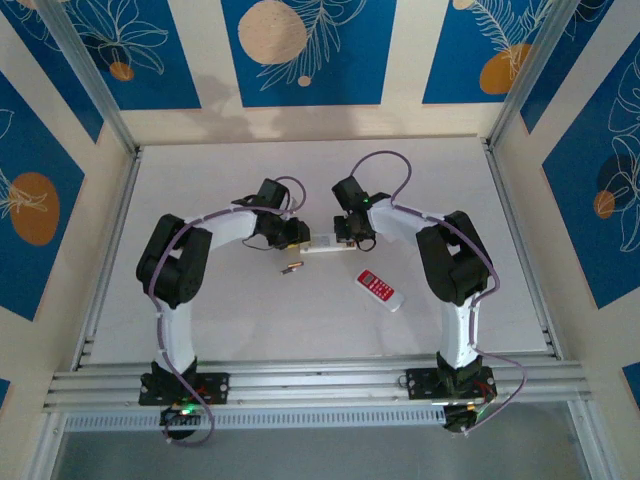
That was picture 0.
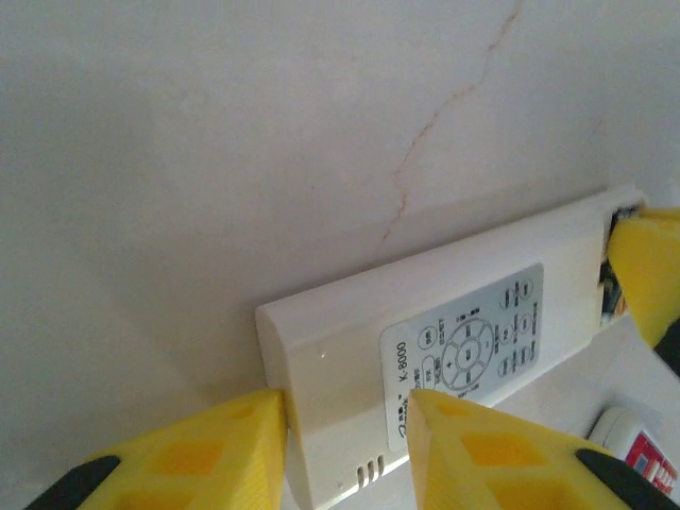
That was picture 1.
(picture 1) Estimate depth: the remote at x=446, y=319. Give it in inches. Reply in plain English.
Around 4.1 inches.
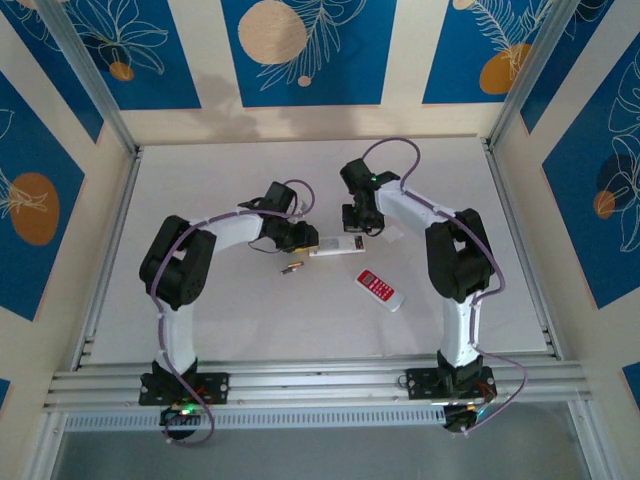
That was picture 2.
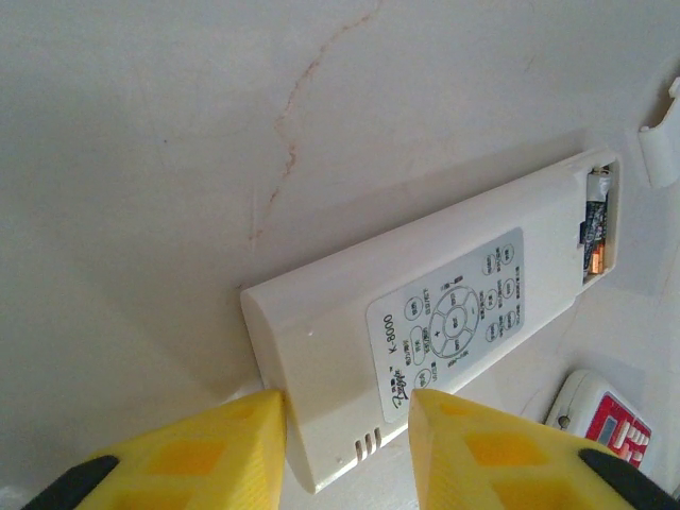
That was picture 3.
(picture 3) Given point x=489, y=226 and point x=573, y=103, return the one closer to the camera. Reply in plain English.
Going with point x=489, y=226.
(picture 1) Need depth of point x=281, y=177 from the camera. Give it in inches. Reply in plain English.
Roughly 3.6 inches.
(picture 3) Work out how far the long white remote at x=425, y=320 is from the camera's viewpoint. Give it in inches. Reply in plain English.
It's 4.2 inches away.
